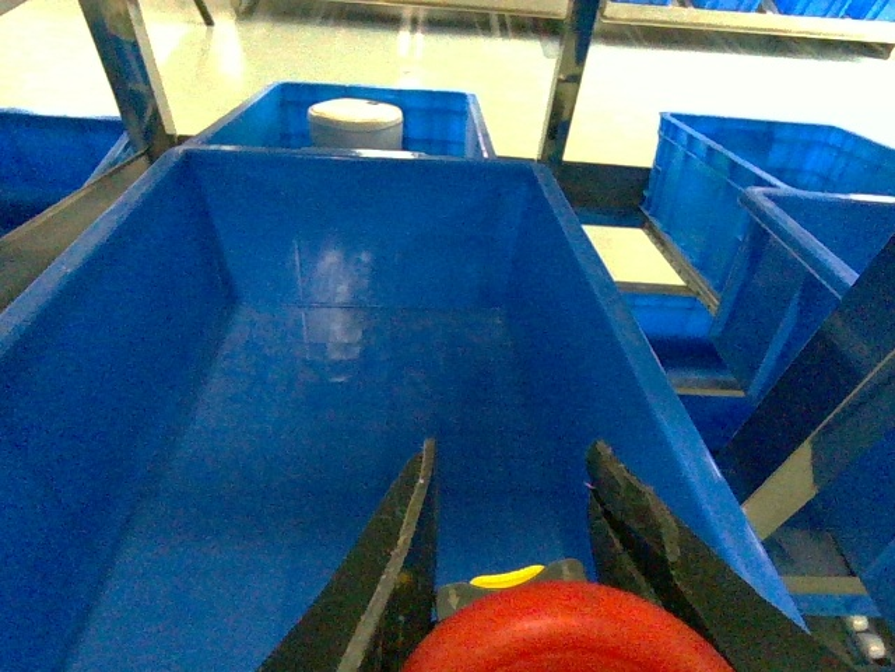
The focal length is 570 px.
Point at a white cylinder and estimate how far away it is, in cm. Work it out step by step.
Pixel: (343, 122)
Edges: (309, 121), (401, 125)
Apparent size = sqrt((401 - 309)**2 + (125 - 121)**2) = 92 px
True size ~ 13.7 cm
Depth = focal length * true size / apparent size = 570 * 13.7 / 92 = 84.9 cm
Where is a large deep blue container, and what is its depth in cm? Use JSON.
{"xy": [228, 367], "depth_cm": 54.1}
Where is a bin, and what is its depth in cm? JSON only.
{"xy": [709, 157], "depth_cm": 77.1}
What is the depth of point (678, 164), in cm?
85.9
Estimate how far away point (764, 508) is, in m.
0.338
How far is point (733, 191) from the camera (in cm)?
70.5
